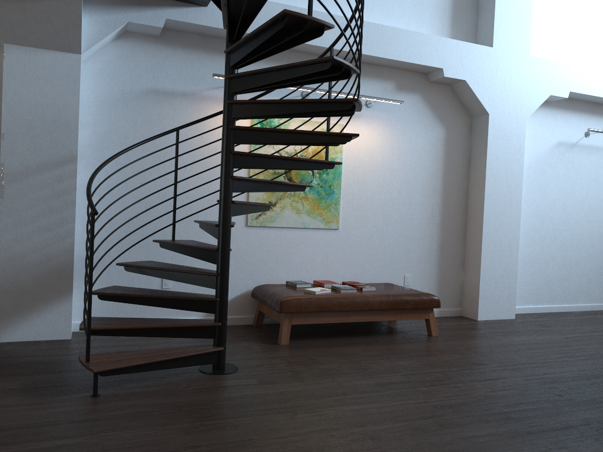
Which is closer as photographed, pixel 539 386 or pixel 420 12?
pixel 539 386

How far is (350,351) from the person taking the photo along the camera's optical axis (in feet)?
15.4

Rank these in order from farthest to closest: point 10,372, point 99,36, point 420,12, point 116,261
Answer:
point 420,12, point 116,261, point 99,36, point 10,372

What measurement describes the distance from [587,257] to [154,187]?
612 cm

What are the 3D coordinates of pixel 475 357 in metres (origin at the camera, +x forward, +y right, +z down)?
(4.70, 1.57, 1.18)

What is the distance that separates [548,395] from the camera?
12.3 ft

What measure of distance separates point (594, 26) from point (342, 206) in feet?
15.5

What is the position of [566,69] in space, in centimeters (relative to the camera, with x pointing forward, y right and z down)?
(684, 347, -206)

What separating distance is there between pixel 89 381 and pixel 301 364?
160 cm

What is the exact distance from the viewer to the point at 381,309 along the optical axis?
17.0 feet

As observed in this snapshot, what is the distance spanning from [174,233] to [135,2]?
215cm

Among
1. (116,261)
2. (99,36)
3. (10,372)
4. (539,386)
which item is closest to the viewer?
(10,372)

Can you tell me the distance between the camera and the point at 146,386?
3.54 m

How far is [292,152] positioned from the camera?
573 cm

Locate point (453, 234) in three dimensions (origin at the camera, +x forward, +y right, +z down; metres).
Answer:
(6.62, 1.92, 0.11)

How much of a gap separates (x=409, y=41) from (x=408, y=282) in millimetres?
2819

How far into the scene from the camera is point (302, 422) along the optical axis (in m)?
3.06

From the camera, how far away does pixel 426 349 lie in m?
4.92

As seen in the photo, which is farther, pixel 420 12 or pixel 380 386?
pixel 420 12

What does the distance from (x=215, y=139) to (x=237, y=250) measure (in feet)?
3.89

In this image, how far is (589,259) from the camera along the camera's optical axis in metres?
7.56

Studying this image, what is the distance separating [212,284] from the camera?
13.1 ft

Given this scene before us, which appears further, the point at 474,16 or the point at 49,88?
the point at 474,16
